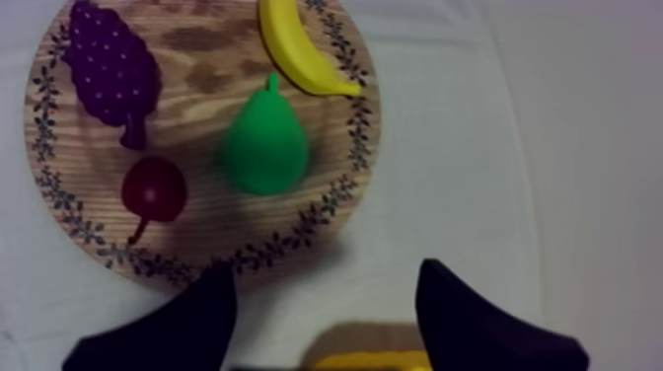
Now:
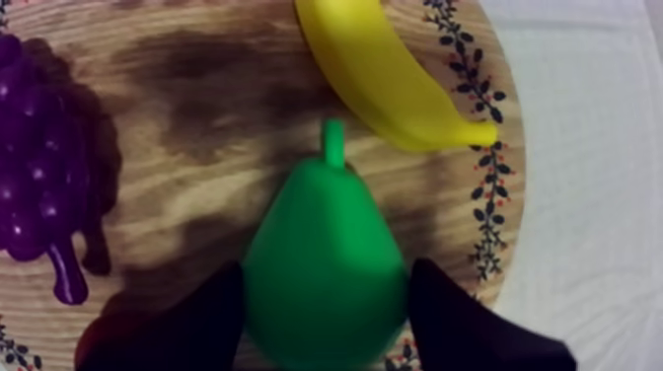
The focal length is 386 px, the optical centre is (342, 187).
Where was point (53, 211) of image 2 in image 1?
[139, 90]
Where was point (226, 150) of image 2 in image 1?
[219, 87]
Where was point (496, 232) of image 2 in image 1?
[363, 144]
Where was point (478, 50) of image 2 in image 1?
[353, 49]
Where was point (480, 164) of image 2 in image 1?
[352, 106]
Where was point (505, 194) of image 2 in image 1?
[368, 124]
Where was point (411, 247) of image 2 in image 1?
[313, 146]
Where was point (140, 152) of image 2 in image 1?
[173, 84]
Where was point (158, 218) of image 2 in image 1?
[178, 118]
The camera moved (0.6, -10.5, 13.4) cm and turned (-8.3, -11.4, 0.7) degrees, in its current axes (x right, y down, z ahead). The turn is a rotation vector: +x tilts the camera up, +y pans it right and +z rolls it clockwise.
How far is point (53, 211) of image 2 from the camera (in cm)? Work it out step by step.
In image 1: (139, 90)
Lens distortion: too large to triangulate
Depth: about 10.2 cm
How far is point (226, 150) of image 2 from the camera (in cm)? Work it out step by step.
In image 1: (219, 87)
Lens distortion: too large to triangulate
Depth: about 15.3 cm
